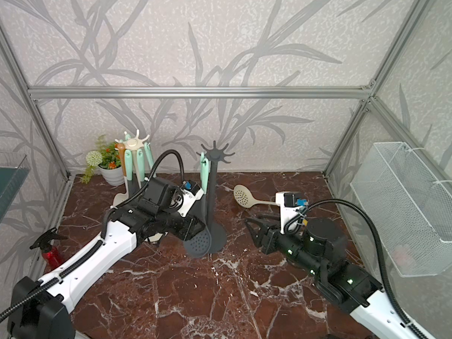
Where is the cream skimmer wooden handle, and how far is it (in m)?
(121, 146), 0.727 m
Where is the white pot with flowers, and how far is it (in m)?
(110, 171), 1.097 m
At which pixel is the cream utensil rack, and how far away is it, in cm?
(135, 143), 74.3 cm
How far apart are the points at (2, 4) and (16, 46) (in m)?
0.109
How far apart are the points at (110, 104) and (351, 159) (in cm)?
97.7
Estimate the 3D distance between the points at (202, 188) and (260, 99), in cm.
49.5
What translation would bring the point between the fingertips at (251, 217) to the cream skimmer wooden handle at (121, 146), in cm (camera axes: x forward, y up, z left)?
2.4, 18.4, 33.6
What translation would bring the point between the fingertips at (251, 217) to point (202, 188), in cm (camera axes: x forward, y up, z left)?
3.1, 7.5, 12.4
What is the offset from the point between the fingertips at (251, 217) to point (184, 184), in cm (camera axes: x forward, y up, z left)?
-1.4, 8.2, 17.2
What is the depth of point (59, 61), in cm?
88.9
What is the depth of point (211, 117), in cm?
106.2
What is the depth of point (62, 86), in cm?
95.6
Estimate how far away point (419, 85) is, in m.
0.797
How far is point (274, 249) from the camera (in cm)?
63.7
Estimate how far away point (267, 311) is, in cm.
85.5
